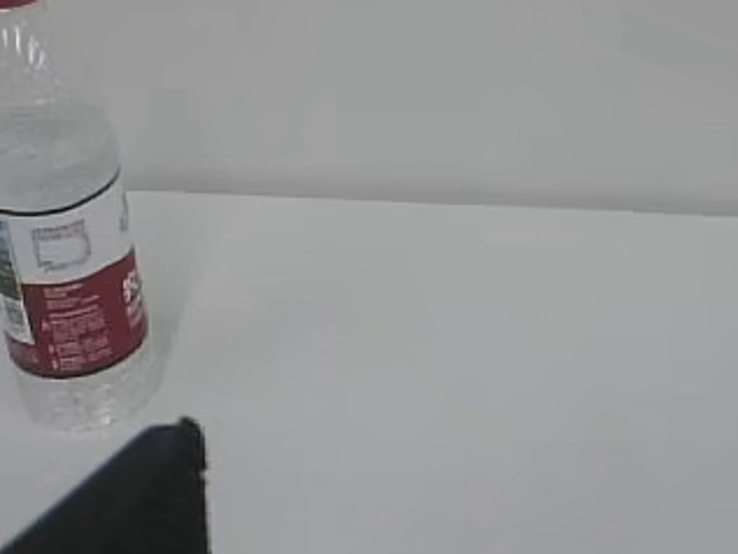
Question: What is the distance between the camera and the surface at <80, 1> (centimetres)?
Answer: Roughly 67.1 centimetres

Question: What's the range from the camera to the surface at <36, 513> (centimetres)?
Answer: Roughly 51.6 centimetres

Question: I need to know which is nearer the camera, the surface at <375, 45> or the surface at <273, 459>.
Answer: The surface at <273, 459>

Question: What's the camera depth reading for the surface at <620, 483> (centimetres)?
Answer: Roughly 51.2 centimetres

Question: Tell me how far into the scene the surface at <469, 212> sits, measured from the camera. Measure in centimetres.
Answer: Roughly 69.6 centimetres

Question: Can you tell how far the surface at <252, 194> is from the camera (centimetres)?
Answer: Roughly 73.9 centimetres

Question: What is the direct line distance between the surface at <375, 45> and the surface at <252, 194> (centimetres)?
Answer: Roughly 13.6 centimetres

